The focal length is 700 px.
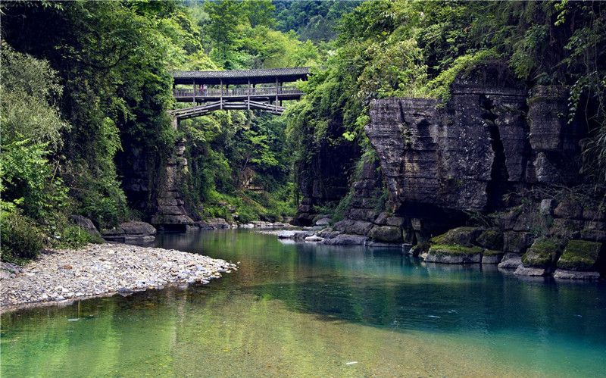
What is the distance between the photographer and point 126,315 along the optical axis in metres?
13.3

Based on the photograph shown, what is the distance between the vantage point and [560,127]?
20141 millimetres

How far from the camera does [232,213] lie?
5350 cm

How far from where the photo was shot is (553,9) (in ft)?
62.1

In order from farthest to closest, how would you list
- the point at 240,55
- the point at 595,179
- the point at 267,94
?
1. the point at 240,55
2. the point at 267,94
3. the point at 595,179

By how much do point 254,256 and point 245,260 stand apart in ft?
5.99

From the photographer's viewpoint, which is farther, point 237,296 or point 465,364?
point 237,296

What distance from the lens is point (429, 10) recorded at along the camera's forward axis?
28.0 metres

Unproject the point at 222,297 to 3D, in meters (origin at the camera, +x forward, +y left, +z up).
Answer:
(15.73, 1.82, -2.44)

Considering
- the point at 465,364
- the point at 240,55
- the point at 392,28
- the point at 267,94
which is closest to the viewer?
the point at 465,364

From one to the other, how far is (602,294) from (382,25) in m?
19.2

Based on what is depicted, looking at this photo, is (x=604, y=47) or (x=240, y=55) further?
(x=240, y=55)

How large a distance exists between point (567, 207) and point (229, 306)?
10843 millimetres

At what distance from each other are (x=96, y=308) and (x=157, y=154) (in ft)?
87.6

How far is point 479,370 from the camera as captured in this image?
9.91 meters

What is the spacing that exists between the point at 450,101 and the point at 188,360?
15.2 meters

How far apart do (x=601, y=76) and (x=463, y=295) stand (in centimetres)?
720

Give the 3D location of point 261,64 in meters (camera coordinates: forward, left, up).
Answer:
(69.12, 4.08, 12.29)

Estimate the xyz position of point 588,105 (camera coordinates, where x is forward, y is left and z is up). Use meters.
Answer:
(20.03, -8.20, 2.39)

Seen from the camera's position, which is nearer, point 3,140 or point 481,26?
point 3,140

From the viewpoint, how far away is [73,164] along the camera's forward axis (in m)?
24.2

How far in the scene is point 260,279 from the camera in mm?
19016

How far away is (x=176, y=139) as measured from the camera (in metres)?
44.0
